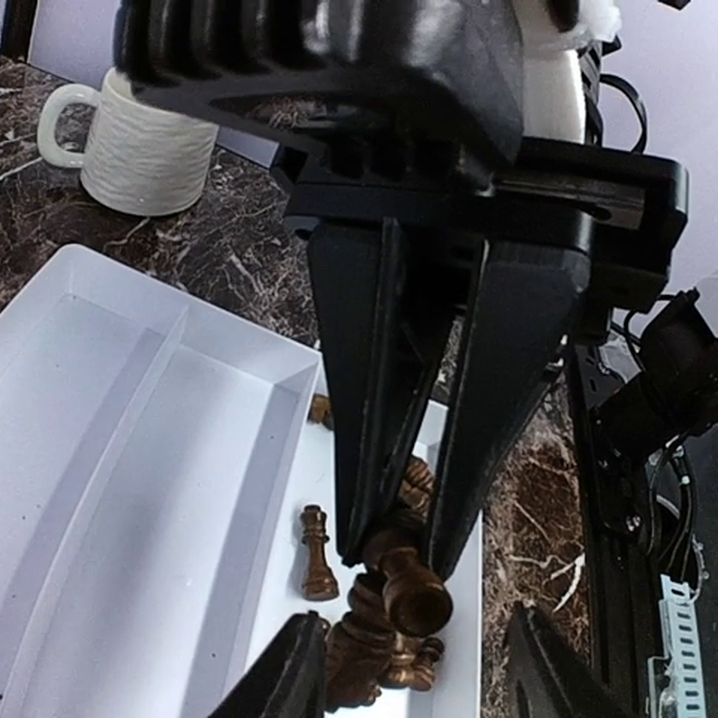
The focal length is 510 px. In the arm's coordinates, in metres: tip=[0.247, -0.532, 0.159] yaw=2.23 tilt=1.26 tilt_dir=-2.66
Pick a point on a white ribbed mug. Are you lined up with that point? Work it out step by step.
White ribbed mug: pixel (145, 157)
Going straight down, the gripper lands at: (414, 634)
Error right in the image ~ -0.151 m
Error up in the image ~ 0.277 m
Image right, in the arm's axes = (cos(yaw), sin(yaw)) = (cos(2.23), sin(2.23)) = (-0.612, 0.790)
Image up, in the arm's axes = (-sin(yaw), cos(yaw)) = (-0.790, -0.612)
Move = error right * image right + error up * image up = -0.151 * (-0.612, 0.790) + 0.277 * (-0.790, -0.612) = (-0.126, -0.289) m
New position = tip + move = (0.247, -0.532) + (-0.126, -0.289) = (0.121, -0.821) m
Length of the move = sqrt((-0.126)**2 + (-0.289)**2) = 0.315 m
Lined up (within 0.02 m)? 0.315 >= 0.02, so no
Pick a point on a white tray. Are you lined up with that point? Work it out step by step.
White tray: pixel (123, 419)
Going straight down, the gripper lands at: (414, 634)
Error right in the image ~ -0.089 m
Error up in the image ~ 0.111 m
Image right, in the arm's axes = (cos(yaw), sin(yaw)) = (cos(2.23), sin(2.23)) = (-0.612, 0.790)
Image up, in the arm's axes = (-sin(yaw), cos(yaw)) = (-0.790, -0.612)
Move = error right * image right + error up * image up = -0.089 * (-0.612, 0.790) + 0.111 * (-0.790, -0.612) = (-0.033, -0.138) m
New position = tip + move = (0.247, -0.532) + (-0.033, -0.138) = (0.214, -0.670) m
Length of the move = sqrt((-0.033)**2 + (-0.138)**2) = 0.142 m
Lined up (within 0.02 m)? 0.142 >= 0.02, so no
